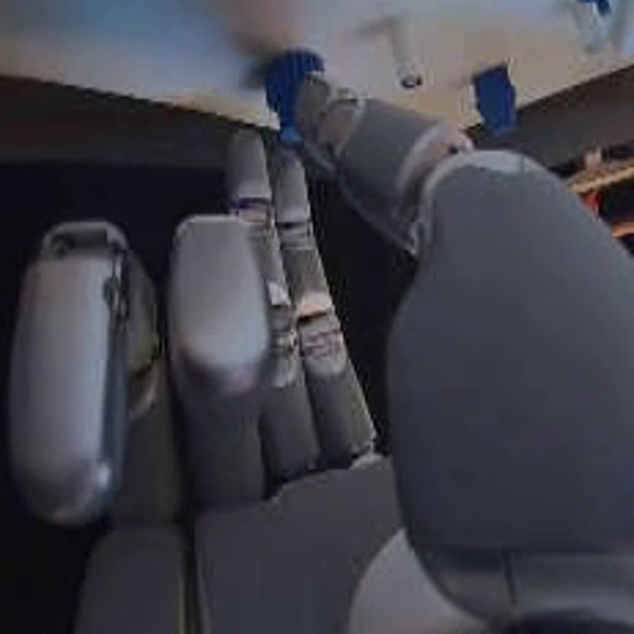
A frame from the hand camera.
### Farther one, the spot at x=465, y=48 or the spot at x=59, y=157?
I think the spot at x=59, y=157.

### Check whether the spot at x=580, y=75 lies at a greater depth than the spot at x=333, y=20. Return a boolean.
True

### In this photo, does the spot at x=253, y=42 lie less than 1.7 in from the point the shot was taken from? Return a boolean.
False

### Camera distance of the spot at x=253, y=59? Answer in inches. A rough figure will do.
I'd say 4 in.

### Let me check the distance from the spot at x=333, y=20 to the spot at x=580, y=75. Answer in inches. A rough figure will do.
About 6 in apart.

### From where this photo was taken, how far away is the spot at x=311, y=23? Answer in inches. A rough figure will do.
Close to 4 in.

